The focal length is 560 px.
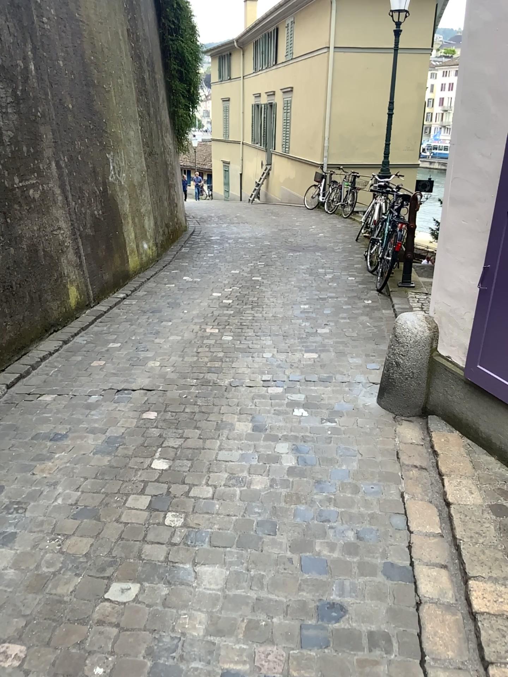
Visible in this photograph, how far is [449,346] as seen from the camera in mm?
2916

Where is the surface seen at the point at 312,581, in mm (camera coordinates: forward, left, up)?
(1984, -209, -883)

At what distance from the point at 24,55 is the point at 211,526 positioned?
12.4 ft

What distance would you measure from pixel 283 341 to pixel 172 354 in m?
0.87

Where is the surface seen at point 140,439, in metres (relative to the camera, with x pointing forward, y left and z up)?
(2.95, 0.59, -0.56)

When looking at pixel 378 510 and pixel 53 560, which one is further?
pixel 378 510

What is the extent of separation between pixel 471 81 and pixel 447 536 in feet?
6.61

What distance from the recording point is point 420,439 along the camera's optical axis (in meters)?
2.92

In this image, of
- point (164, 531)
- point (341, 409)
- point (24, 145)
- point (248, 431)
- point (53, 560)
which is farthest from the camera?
point (24, 145)

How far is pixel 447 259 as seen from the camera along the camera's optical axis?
2846 millimetres

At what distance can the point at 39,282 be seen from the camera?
430cm

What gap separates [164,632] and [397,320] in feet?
6.78

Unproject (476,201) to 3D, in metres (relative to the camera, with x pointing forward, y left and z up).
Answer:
(2.64, -1.05, 0.61)

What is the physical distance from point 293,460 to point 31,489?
1209mm

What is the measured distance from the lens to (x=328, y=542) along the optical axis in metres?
2.18

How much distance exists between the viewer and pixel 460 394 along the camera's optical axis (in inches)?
114

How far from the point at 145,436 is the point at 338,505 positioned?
1.11 m

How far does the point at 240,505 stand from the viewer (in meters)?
2.41

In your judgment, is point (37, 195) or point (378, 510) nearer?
point (378, 510)

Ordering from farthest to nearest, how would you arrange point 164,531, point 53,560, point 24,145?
1. point 24,145
2. point 164,531
3. point 53,560

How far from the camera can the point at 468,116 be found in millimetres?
2660

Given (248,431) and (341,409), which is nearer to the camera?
(248,431)

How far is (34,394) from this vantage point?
3541mm
